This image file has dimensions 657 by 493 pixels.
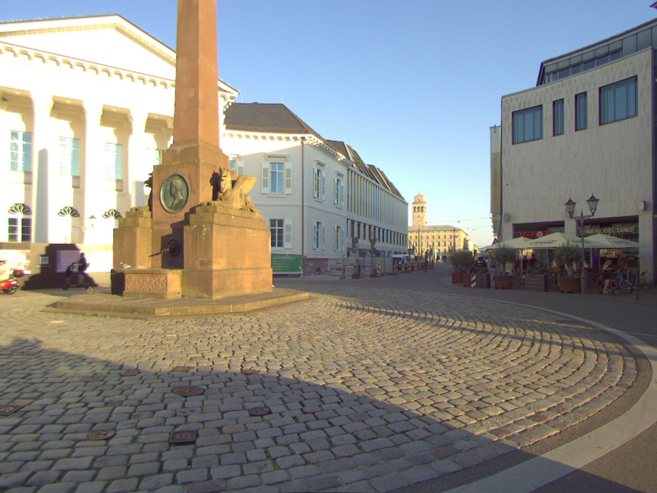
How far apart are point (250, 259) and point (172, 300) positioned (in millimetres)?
3096

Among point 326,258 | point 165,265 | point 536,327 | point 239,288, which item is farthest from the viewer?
point 326,258

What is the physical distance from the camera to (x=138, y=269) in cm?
1041

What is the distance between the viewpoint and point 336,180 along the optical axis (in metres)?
47.7

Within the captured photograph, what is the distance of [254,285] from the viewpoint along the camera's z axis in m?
11.8

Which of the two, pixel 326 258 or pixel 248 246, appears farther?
pixel 326 258

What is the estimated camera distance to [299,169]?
39.1 m

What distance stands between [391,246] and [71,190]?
53.2m

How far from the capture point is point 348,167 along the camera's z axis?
5263cm

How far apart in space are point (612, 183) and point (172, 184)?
27.7 metres

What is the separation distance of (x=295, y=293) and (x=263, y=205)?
27663 millimetres

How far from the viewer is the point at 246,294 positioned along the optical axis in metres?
10.4

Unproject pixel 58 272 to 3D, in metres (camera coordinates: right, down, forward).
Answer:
(-15.65, 1.47, 23.27)

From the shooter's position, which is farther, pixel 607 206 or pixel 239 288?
pixel 607 206

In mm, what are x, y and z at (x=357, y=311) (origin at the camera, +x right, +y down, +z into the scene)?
(691, 1524, 9907)

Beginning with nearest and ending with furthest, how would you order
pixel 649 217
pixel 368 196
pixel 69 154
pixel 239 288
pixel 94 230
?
pixel 239 288 → pixel 649 217 → pixel 94 230 → pixel 69 154 → pixel 368 196

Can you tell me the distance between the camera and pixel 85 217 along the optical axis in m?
28.3

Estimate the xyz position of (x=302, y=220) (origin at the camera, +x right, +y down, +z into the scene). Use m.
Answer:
(-2.52, -2.45, 39.04)

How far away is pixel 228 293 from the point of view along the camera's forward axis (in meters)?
10.5

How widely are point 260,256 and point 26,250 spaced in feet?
57.9

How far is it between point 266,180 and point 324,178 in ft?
24.8

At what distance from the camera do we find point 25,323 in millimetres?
7436

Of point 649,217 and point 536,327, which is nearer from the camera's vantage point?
point 536,327
